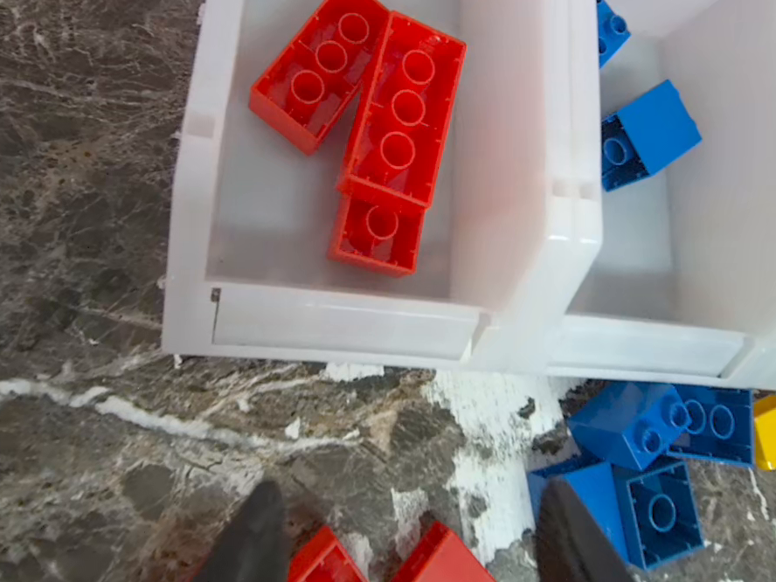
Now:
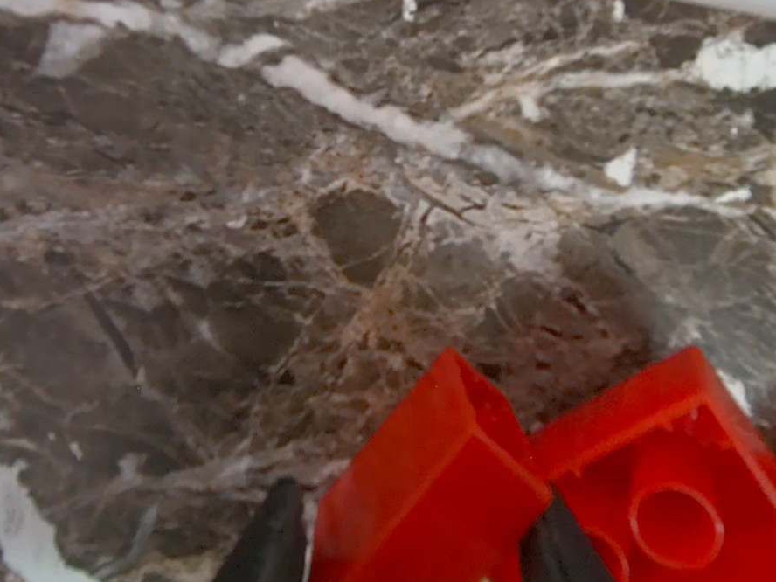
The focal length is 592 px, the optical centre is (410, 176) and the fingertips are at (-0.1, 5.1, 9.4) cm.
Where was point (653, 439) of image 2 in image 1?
[316, 572]
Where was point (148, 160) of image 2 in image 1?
[23, 467]
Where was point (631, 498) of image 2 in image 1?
out of view
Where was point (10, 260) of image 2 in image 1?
out of view
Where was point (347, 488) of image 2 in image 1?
out of view
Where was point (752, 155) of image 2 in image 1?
[358, 412]
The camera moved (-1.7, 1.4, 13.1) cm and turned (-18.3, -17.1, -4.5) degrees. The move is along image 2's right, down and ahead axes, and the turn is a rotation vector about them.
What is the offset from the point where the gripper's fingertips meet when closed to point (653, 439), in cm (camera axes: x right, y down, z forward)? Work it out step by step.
Same point in image 1: (316, 572)
Lens distortion: small
Without the rotation = (316, 572) rotated by (18.3, 17.1, 4.5) degrees = (476, 337)
Parallax in x = 476 - 653 = -177 px
Pixels from centre = 476 - 410 = 66 px
Depth = (focal length * move right - pixels from centre * move ahead) / parallax = (592 * (-1.7) - 66 * 13.1) / (-177) = (-1006.4 - 864.6) / (-177) = -1871 / (-177) = 10.6 cm
Right of the camera: about 4.4 cm
Down from the camera: about 4.4 cm
From the fingertips = (right, down, depth) - fingertips = (4.4, 4.4, 10.6) - (-0.1, 5.1, 9.4) = (4.5, -0.7, 1.2) cm
Between the fingers? maybe
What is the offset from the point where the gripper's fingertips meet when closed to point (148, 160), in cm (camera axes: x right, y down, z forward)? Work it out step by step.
Same point in image 1: (23, 467)
Lens distortion: small
Without the rotation = (23, 467) rotated by (18.3, 17.1, 4.5) degrees = (250, 218)
Parallax in x = 250 - 148 = 102 px
Pixels from centre = 250 - 410 = -160 px
Depth = (focal length * move right - pixels from centre * move ahead) / parallax = (592 * (-1.7) - (-160) * 13.1) / 102 = (-1006.4 - (-2096)) / 102 = 1089.6 / 102 = 10.7 cm
Right of the camera = (x - centre x) * depth / focal length = (148 - 410) * 10.7 / 592 = -4.7 cm
Down from the camera = (y - centre y) * depth / focal length = (160 - 176) * 10.7 / 592 = -0.3 cm
From the fingertips = (right, down, depth) - fingertips = (-4.7, -0.3, 10.7) - (-0.1, 5.1, 9.4) = (-4.6, -5.4, 1.3) cm
Between the fingers? no
